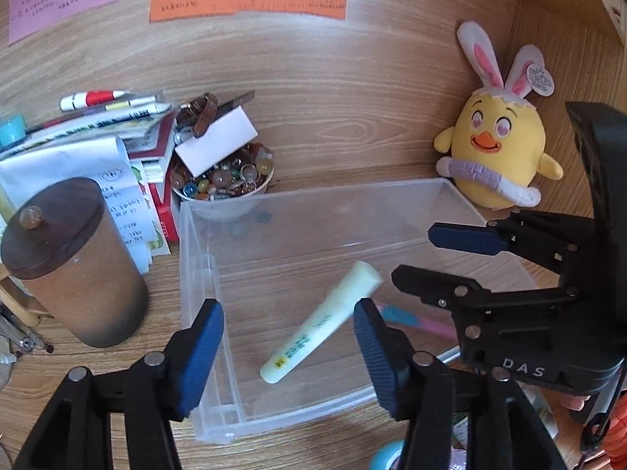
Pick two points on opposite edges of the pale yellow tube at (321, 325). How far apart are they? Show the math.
Real size ≈ 1.7 cm
Opposite edges: (309, 315), (331, 335)
Size in the image = √((331 − 309)² + (335 − 315)²) = 30 px
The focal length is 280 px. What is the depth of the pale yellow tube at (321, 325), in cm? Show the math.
Depth = focal length × real size ÷ size in the image = 280 × 1.7 ÷ 30 = 15.9 cm
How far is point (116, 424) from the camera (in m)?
0.142
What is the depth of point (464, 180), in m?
0.330
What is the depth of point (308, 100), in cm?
30.6
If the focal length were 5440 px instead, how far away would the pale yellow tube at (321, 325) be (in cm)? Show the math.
Depth = focal length × real size ÷ size in the image = 5440 × 1.7 ÷ 30 = 308.3 cm
